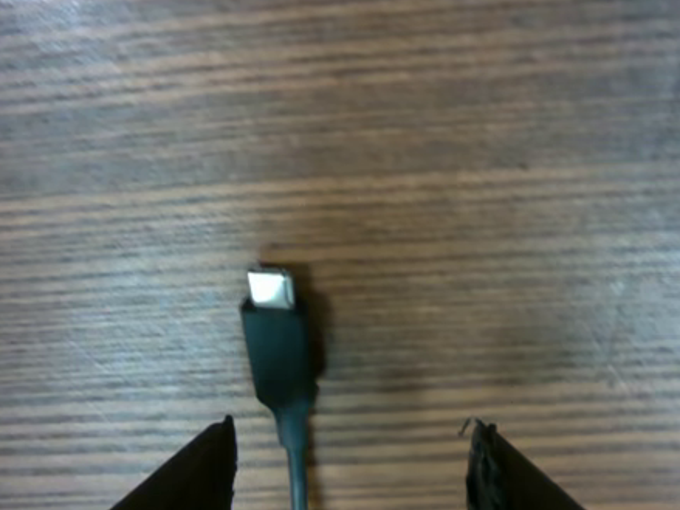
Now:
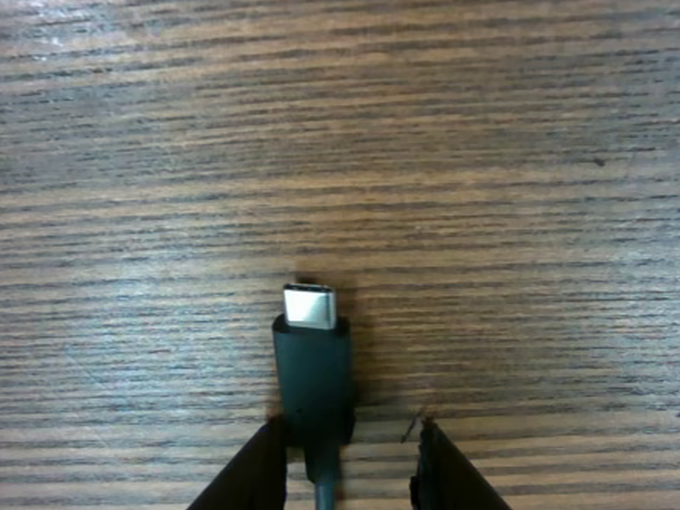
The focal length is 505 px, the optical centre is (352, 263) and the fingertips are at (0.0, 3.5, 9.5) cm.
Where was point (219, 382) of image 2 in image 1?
[204, 361]
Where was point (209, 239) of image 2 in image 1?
[191, 237]
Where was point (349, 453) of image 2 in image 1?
[318, 423]
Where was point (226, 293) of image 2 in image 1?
[208, 283]
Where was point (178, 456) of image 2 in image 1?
[170, 428]
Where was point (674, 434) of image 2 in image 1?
[607, 401]
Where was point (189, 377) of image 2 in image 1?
[178, 357]
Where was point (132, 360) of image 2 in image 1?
[127, 343]
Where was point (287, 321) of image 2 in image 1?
[253, 302]
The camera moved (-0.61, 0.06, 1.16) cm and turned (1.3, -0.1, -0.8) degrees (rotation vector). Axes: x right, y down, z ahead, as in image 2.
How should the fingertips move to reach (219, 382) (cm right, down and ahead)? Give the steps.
In image 1: (204, 361)
Lens distortion: small
Without the rotation = (204, 361) rotated by (-1.3, 0.1, 0.8) degrees = (203, 371)
Parallax in x = 203 - 219 = -16 px
Pixels from centre = 203 - 352 = -149 px
Depth = (focal length × move right - pixels from centre × move ahead) / parallax = (505 × (-0.61) - (-149) × 1.16) / (-16) = (-308.05 - (-172.84)) / (-16) = -135.21 / (-16) = 8.5 cm
Right of the camera = (x - centre x) × depth / focal length = (219 - 352) × 8.5 / 505 = -2.2 cm
Down from the camera = (y - centre y) × depth / focal length = (382 - 263) × 8.5 / 505 = 2.0 cm
Offset = (right, down, depth) - fingertips = (-2.2, 2.0, 8.5) - (0.0, 3.5, 9.5) = (-2.2, -1.5, -1.0) cm
Would the fingertips close on that exact spot? maybe
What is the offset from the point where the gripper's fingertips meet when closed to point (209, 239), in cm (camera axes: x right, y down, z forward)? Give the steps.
In image 1: (191, 237)
Lens distortion: small
Without the rotation = (191, 237) rotated by (-1.3, 0.1, 0.8) degrees = (192, 246)
Parallax in x = 192 - 209 = -17 px
Pixels from centre = 192 - 352 = -160 px
Depth = (focal length × move right - pixels from centre × move ahead) / parallax = (505 × (-0.61) - (-160) × 1.16) / (-17) = (-308.05 - (-185.6)) / (-17) = -122.45 / (-17) = 7.2 cm
Right of the camera = (x - centre x) × depth / focal length = (209 - 352) × 7.2 / 505 = -2.0 cm
Down from the camera = (y - centre y) × depth / focal length = (239 - 263) × 7.2 / 505 = -0.3 cm
Offset = (right, down, depth) - fingertips = (-2.0, -0.3, 7.2) - (0.0, 3.5, 9.5) = (-2.0, -3.8, -2.3) cm
Would the fingertips close on that exact spot? no
